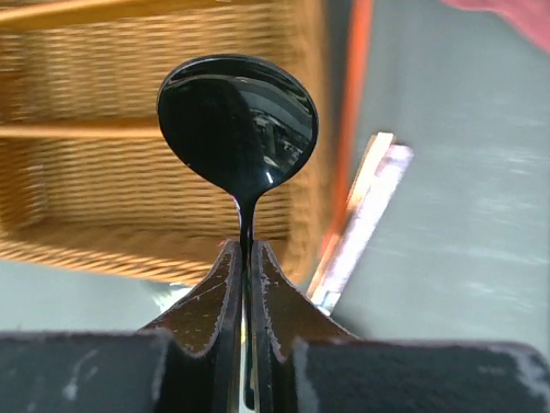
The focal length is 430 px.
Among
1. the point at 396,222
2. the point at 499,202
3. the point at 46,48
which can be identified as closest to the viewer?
the point at 499,202

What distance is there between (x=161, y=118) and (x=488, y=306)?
26.7 cm

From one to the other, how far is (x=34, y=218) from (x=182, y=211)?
0.481ft

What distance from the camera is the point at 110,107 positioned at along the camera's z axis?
344mm

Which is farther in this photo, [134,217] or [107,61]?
[134,217]

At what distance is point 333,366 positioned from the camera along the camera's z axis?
33mm

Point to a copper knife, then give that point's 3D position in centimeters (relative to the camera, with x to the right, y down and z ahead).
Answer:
(373, 163), at (6.7, -2.9, 29.5)

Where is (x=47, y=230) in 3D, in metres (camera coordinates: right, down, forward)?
(-0.199, 0.021, 0.368)

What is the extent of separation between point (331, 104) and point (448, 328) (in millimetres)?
178

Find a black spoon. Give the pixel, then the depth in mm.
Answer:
(239, 126), 119 mm

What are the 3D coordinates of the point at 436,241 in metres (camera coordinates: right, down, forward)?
(0.110, 0.024, 0.297)

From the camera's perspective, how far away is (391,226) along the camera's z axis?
304 mm

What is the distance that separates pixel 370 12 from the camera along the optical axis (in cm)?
27.5

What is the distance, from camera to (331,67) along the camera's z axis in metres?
0.290

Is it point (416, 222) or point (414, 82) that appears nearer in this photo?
point (414, 82)

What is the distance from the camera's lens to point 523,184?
0.272 metres

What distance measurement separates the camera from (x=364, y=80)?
0.939 ft

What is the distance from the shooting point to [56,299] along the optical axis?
42.6 centimetres
